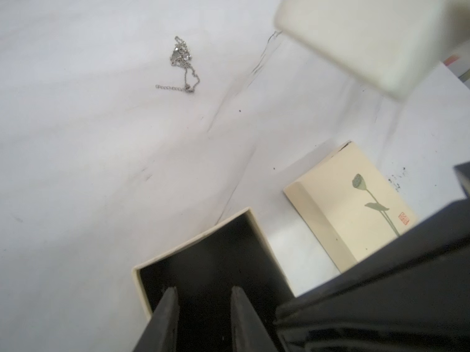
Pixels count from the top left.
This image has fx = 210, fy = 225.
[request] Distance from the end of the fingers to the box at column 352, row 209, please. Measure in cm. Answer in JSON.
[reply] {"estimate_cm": 15.1}
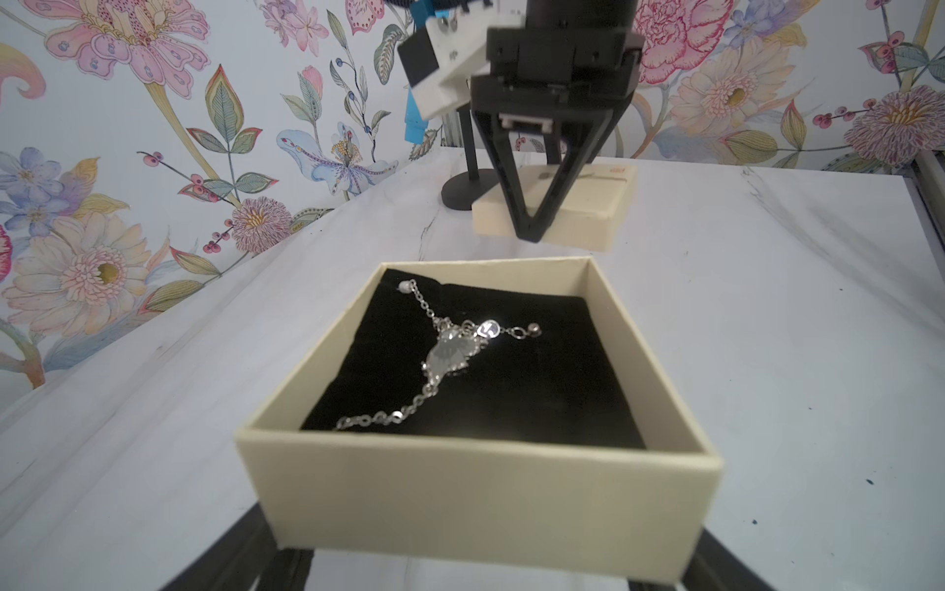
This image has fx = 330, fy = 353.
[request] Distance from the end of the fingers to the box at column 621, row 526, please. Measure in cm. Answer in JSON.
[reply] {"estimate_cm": 5.2}
